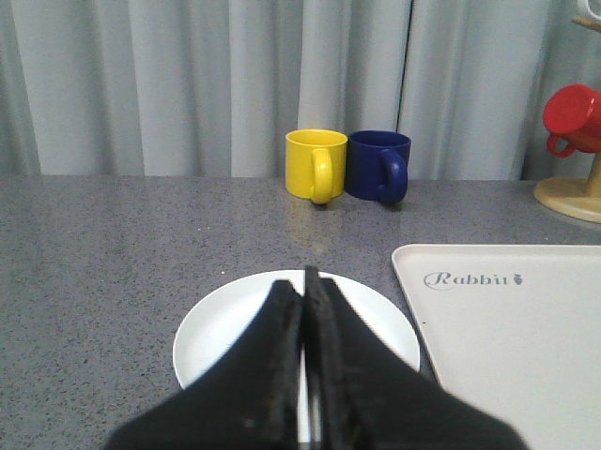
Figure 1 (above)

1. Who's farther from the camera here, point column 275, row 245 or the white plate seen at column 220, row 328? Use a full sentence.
In terms of distance to the camera, between point column 275, row 245 and the white plate seen at column 220, row 328 the larger belongs to point column 275, row 245.
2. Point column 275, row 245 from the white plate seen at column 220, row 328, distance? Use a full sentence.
The distance from point column 275, row 245 to the white plate seen at column 220, row 328 is 15.4cm.
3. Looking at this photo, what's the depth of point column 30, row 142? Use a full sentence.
The z-distance from the camera to point column 30, row 142 is 71.9cm.
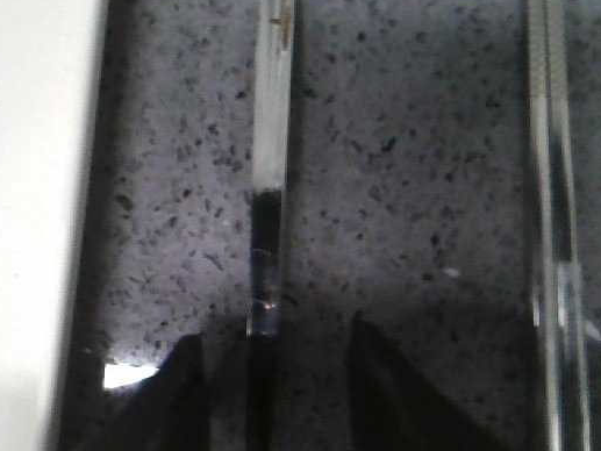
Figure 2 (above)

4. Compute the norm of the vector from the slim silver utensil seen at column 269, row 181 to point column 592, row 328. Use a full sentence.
Taking depth into account, the slim silver utensil seen at column 269, row 181 and point column 592, row 328 are 7.6cm apart.
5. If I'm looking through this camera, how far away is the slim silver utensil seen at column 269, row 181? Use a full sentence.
The slim silver utensil seen at column 269, row 181 appears at a camera distance of 12.8cm.
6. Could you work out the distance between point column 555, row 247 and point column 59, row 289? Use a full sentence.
Point column 555, row 247 and point column 59, row 289 sit about 10.5cm from each other.
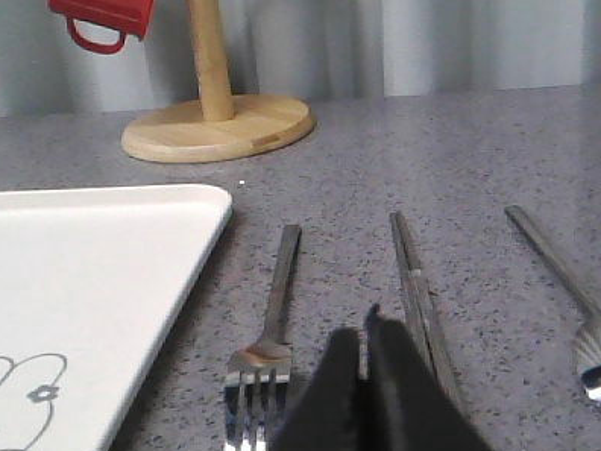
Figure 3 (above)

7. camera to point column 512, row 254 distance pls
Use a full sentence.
In camera coordinates, point column 512, row 254 has a depth of 36.7cm.
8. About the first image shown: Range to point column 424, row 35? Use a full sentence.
The estimated depth of point column 424, row 35 from the camera is 64.7cm.
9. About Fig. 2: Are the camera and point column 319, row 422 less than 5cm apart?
No
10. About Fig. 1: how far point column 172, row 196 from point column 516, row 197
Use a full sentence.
The distance from point column 172, row 196 to point column 516, row 197 is 49.2cm.
